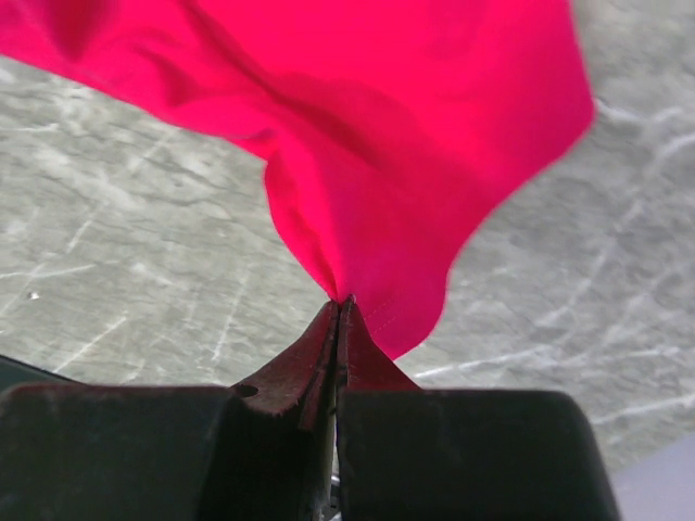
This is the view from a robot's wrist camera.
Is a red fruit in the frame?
no
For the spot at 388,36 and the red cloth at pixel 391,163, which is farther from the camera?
The red cloth at pixel 391,163, I'd say.
